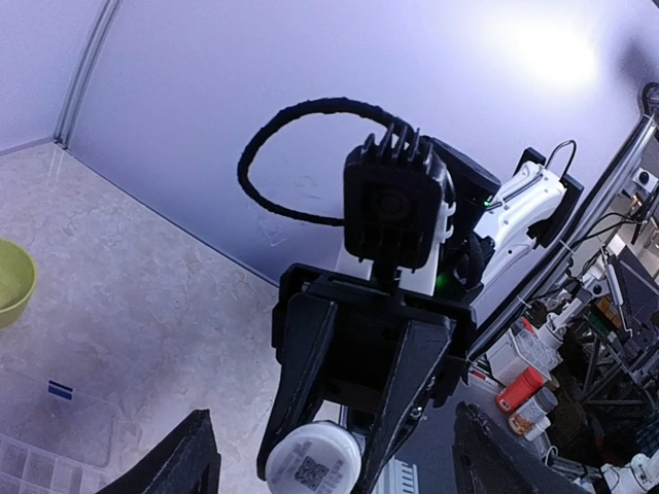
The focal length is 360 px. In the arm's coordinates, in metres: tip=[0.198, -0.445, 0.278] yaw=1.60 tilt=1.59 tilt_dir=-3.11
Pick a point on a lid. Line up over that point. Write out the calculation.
Lid: pixel (316, 458)
Going straight down, the gripper lands at: (327, 435)
Offset right in the image ≈ 0.000 m
Offset up in the image ≈ -0.006 m
Image right, in the arm's axes = (cos(yaw), sin(yaw)) = (cos(1.60), sin(1.60)) = (-0.029, 1.000)
Image up, in the arm's axes = (-sin(yaw), cos(yaw)) = (-1.000, -0.029)
Move = offset right × image right + offset up × image up = 0.000 × (-0.029, 1.000) + (-0.006) × (-1.000, -0.029) = (0.006, 0.000) m
New position = tip + move = (0.198, -0.445) + (0.006, 0.000) = (0.204, -0.445) m
Distance to move = √(0.006² + 0.000²) = 0.006 m
Lined up before moving (within 0.02 m)? 0.006 < 0.02, so yes
